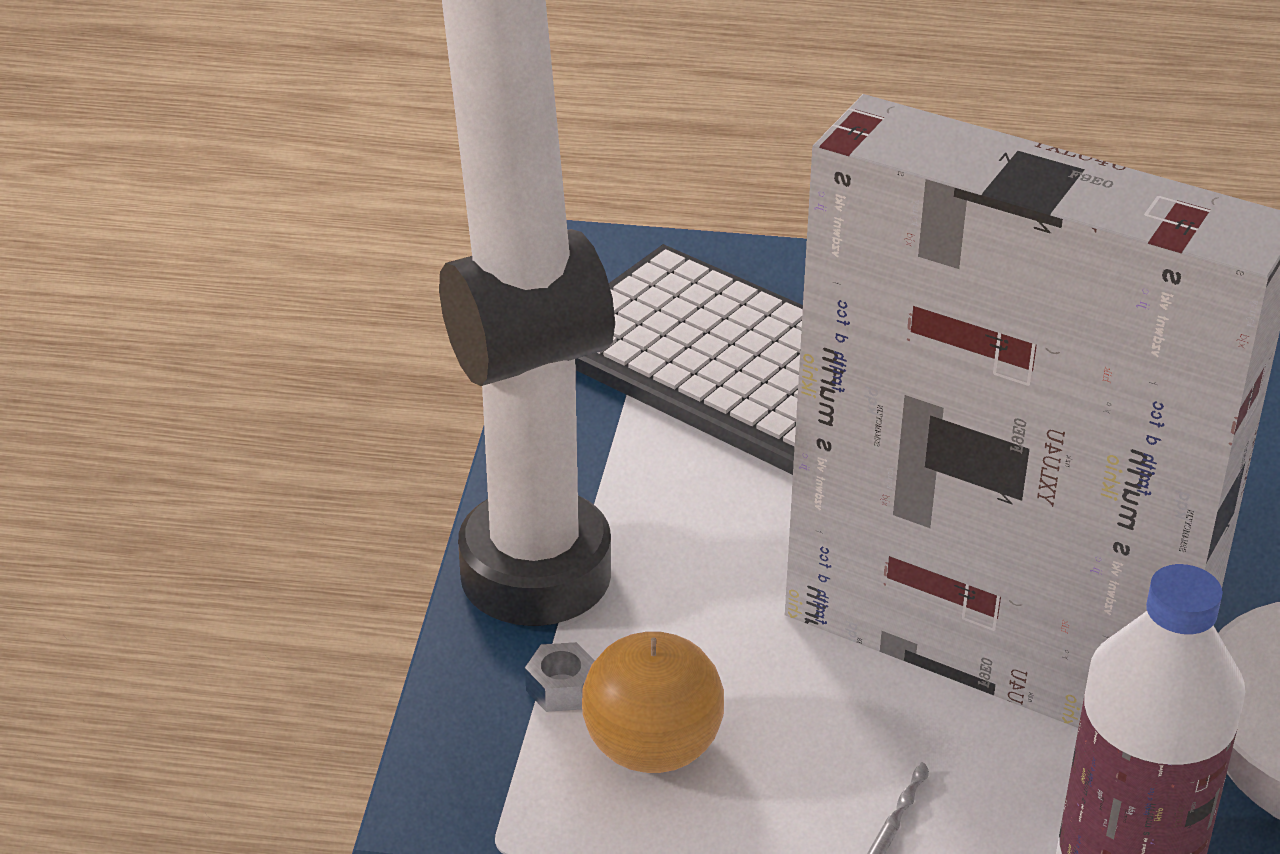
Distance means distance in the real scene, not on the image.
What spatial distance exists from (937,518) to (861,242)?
15.5cm

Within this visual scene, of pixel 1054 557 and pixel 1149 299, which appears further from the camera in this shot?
pixel 1054 557

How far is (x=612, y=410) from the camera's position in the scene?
1.334 metres

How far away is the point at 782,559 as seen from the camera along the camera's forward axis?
1.228 m

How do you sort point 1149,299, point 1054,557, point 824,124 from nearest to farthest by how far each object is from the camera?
point 1149,299
point 1054,557
point 824,124

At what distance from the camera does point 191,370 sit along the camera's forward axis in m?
2.405

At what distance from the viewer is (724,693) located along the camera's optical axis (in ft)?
3.765

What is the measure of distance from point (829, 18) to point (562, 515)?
198.1 centimetres

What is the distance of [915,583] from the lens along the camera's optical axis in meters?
1.130

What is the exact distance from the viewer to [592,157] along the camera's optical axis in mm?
2747

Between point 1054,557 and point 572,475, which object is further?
point 572,475

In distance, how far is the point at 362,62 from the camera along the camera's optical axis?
2930 mm

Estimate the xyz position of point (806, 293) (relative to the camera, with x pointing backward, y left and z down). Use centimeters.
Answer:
(-106.0, -7.9, -6.4)

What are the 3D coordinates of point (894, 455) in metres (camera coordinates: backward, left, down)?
(-1.089, -0.125, 0.014)

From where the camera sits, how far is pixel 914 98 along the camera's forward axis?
2.861m

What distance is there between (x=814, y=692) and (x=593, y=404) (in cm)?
27.0

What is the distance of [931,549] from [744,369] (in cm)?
25.8
